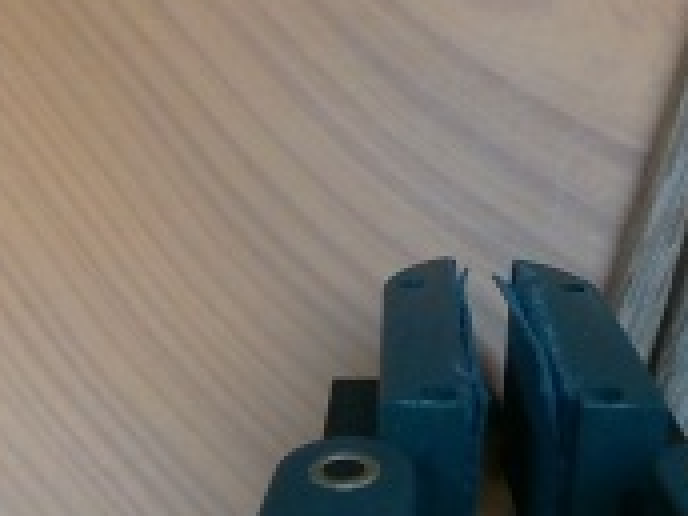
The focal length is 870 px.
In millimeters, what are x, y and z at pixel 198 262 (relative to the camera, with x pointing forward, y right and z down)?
(119, -19, 1)

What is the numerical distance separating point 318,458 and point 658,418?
0.03 meters

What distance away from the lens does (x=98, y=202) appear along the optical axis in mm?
122

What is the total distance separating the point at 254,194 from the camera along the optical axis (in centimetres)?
12.2

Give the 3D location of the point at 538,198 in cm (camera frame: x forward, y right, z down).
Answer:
(12.2, 2.8, -0.8)

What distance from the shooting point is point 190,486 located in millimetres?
109

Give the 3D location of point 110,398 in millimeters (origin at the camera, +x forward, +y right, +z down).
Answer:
(113, -30, 18)

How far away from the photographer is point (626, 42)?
0.13 m

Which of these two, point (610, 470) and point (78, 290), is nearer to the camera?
point (610, 470)

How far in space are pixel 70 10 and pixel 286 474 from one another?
91 mm

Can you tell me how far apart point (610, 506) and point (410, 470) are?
0.062ft

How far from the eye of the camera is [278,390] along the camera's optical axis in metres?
0.11

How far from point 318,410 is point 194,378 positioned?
0.055ft

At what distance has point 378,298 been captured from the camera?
0.385 ft

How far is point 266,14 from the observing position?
0.13m

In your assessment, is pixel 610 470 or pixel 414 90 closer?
pixel 610 470

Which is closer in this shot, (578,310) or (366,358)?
(578,310)

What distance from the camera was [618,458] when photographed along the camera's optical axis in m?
0.07

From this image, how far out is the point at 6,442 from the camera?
0.365 feet

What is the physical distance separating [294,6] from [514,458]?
77 millimetres
